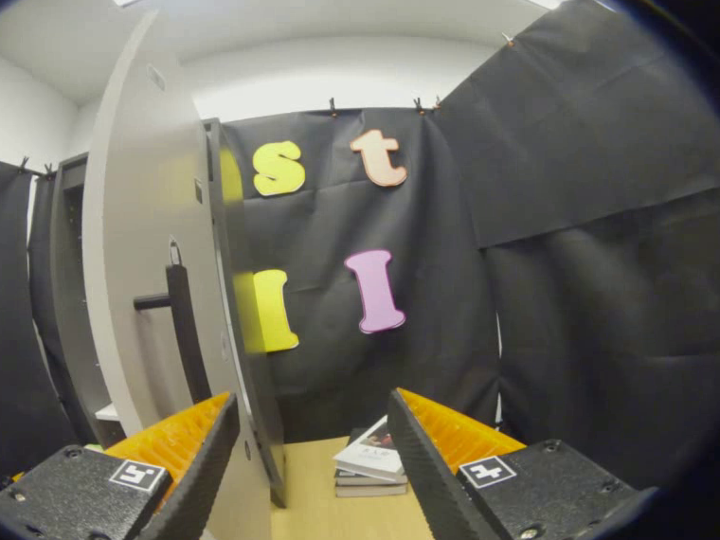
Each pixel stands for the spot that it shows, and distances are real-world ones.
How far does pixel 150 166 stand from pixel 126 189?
56 mm

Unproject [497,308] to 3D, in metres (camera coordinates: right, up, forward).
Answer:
(0.428, -0.127, 0.859)

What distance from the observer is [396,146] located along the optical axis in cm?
93.5

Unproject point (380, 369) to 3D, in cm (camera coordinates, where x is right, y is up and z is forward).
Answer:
(6.6, -31.9, 82.7)

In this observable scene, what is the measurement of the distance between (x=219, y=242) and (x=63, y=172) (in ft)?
1.384

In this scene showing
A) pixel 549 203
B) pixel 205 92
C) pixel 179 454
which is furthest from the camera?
pixel 205 92

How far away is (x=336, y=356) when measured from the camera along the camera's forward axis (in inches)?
32.15

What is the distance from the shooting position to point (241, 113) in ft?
3.240

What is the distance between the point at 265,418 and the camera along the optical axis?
47.3cm

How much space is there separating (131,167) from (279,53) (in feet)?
4.890

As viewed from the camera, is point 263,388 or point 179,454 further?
point 263,388

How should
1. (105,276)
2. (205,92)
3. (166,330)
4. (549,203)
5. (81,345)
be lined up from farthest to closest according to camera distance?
(205,92) → (549,203) → (81,345) → (166,330) → (105,276)

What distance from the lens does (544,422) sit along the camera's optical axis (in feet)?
2.147

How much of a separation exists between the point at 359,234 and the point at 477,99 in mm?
644

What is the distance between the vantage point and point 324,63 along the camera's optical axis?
42.80 inches

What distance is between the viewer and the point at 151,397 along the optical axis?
0.126 m

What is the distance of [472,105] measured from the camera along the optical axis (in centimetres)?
80.1

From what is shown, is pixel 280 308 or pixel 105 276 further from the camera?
pixel 280 308

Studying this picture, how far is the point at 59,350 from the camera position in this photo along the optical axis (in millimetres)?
591

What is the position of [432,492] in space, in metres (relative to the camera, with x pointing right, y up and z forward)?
(0.030, -0.084, 0.075)

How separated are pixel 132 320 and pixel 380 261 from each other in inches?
29.85

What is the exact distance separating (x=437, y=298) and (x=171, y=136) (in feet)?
2.614

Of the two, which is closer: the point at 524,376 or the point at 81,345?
the point at 81,345
